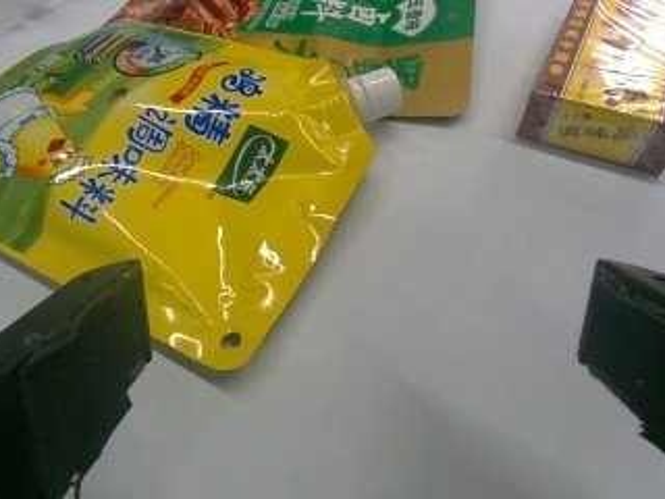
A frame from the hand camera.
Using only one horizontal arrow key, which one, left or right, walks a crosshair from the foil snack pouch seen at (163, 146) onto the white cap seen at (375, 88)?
right
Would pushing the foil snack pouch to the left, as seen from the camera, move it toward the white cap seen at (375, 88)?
no
